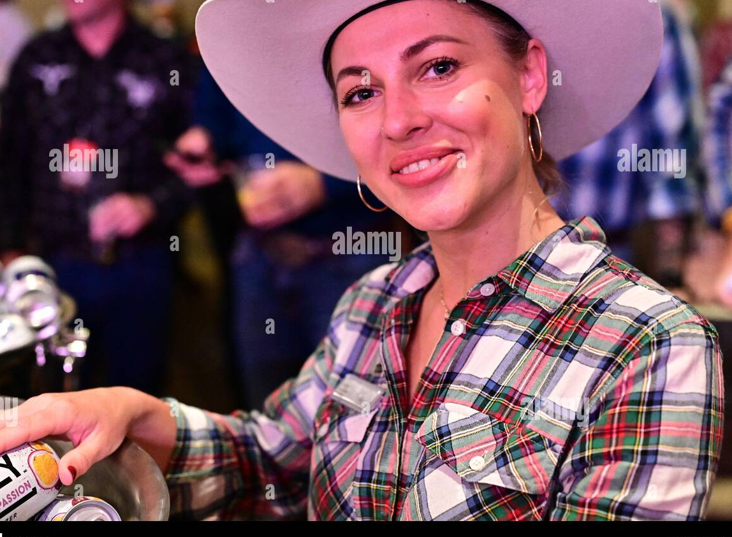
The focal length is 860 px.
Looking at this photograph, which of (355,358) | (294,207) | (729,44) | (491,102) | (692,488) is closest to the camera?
(692,488)

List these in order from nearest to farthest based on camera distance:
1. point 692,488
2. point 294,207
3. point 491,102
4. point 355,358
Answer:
point 692,488 < point 491,102 < point 355,358 < point 294,207

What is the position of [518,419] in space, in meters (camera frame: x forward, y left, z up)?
(1.01, -0.18, -0.18)

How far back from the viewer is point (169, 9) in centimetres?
383

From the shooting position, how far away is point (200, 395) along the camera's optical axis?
3374 millimetres

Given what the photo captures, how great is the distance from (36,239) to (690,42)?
6.84 feet

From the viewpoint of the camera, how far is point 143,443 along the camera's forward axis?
122 centimetres

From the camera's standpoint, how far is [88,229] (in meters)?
2.60

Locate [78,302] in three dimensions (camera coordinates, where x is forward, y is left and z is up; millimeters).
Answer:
(2570, 864, -103)

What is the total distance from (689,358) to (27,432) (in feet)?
2.46

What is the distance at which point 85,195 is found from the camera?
2.60 metres

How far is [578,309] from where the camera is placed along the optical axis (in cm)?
103

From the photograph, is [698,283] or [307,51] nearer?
[307,51]

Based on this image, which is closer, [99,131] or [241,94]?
[241,94]

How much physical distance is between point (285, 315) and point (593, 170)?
0.97 m

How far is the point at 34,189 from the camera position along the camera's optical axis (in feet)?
8.85

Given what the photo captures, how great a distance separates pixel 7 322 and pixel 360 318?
541 mm

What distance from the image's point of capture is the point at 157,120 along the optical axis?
8.55 ft

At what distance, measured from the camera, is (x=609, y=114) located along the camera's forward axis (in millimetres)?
1322

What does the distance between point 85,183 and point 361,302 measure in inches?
60.7

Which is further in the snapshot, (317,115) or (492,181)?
(317,115)

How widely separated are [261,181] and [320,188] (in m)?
0.17

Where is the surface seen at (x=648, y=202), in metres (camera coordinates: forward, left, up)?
(2.45, -0.81, 0.19)
